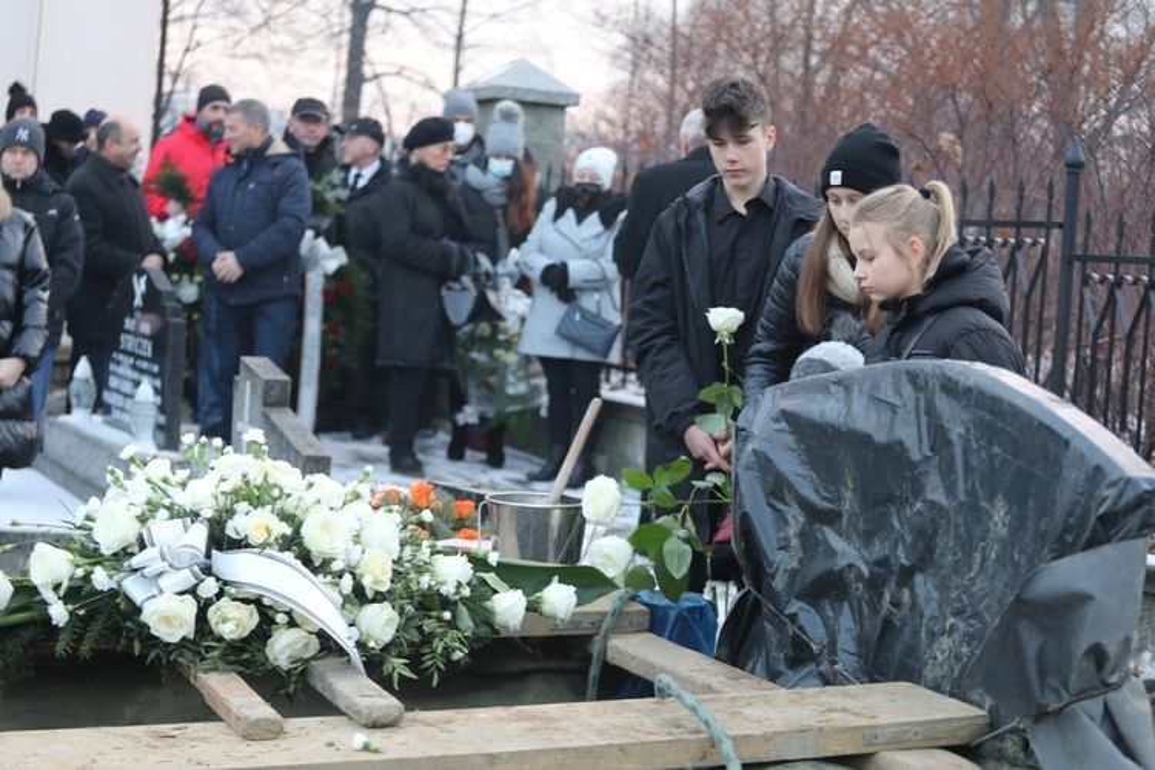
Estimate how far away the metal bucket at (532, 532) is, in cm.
342.6
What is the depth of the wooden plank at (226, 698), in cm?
242.6
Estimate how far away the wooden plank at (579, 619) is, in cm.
328.5
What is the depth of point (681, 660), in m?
3.049
